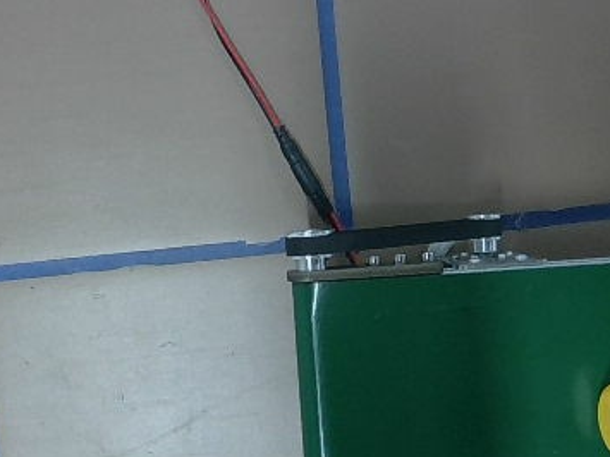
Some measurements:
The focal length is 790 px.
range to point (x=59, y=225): 49 cm
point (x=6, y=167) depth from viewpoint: 49 cm
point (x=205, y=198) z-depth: 50 cm
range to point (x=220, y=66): 49 cm
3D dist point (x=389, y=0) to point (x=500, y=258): 17 cm
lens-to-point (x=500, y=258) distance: 46 cm
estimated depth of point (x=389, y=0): 49 cm
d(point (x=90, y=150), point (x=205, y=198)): 8 cm
